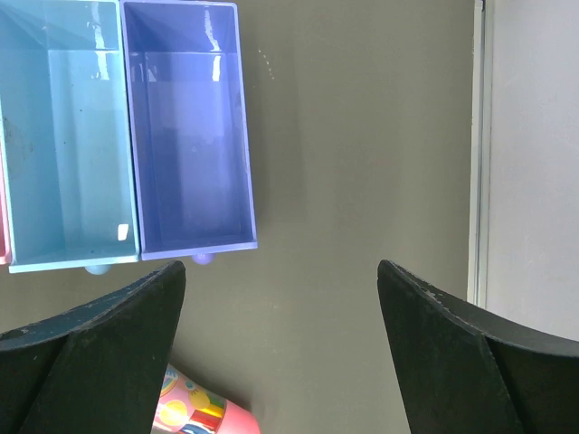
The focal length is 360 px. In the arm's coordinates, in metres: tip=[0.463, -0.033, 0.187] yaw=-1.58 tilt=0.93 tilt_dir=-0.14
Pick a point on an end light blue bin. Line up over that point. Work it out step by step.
End light blue bin: at (65, 140)
Spot straight below the gripper: (249, 252)
Offset right in the picture ≈ -0.149 m
Offset up in the picture ≈ 0.090 m
Picture right, in the arm's axes = (cos(yaw), sin(yaw)) = (cos(-1.58), sin(-1.58)) = (-0.009, -1.000)
Picture up, in the arm's axes = (-sin(yaw), cos(yaw)) = (1.000, -0.009)
Move = offset right × picture right + offset up × picture up = -0.149 × (-0.009, -1.000) + 0.090 × (1.000, -0.009) = (0.091, 0.148) m
Goal = tip + move = (0.463, -0.033) + (0.091, 0.148) = (0.554, 0.115) m
Length of the move = √(0.091² + 0.148²) = 0.174 m
Lined up to begin with (within 0.02 m)? 0.174 ≥ 0.02, so no
